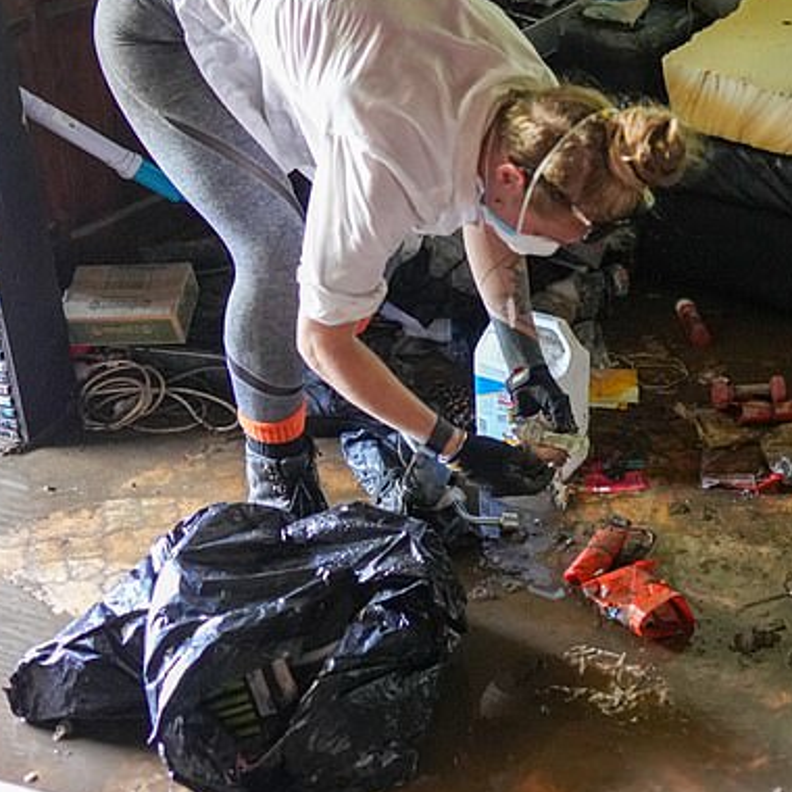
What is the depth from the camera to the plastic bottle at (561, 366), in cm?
256.8
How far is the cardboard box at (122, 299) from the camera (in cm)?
281.8
